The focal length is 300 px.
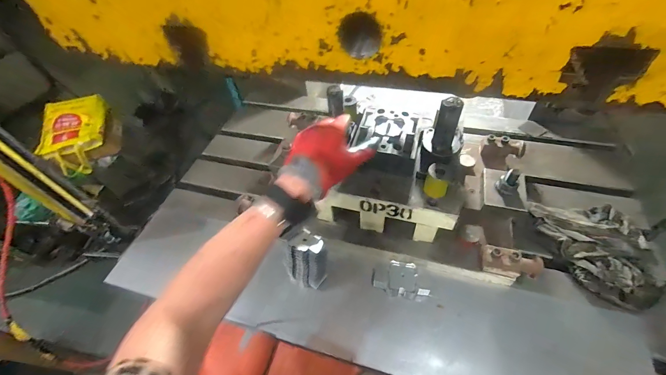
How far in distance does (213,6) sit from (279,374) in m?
0.541

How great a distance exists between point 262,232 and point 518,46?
301 millimetres

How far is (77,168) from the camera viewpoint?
1440 millimetres

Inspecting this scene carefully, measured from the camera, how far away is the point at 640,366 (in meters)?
0.458

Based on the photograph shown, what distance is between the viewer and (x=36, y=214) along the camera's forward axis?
4.319ft

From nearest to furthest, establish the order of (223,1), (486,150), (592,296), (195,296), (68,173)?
1. (223,1)
2. (195,296)
3. (592,296)
4. (486,150)
5. (68,173)

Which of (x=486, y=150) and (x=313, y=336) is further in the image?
(x=486, y=150)

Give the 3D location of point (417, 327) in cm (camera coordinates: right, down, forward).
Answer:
(15.1, 25.2, 53.0)

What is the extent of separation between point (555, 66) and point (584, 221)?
1.769 feet

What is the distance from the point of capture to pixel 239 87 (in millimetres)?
1478

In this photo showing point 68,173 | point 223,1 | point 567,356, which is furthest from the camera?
point 68,173

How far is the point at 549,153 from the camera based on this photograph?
2.407ft

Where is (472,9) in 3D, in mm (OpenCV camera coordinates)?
(82, -105, 174)

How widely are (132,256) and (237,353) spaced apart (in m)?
0.374

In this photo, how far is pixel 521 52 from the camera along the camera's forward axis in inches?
7.26

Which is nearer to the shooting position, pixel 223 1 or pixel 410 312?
pixel 223 1

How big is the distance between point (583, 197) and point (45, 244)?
238.9 cm

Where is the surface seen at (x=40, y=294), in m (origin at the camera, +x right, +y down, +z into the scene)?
(-1.584, 0.580, 1.599)

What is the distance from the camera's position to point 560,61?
182 mm

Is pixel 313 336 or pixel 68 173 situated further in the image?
pixel 68 173

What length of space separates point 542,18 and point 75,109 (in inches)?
77.05

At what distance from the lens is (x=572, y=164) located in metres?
0.714

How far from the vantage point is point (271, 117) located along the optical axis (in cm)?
103.5
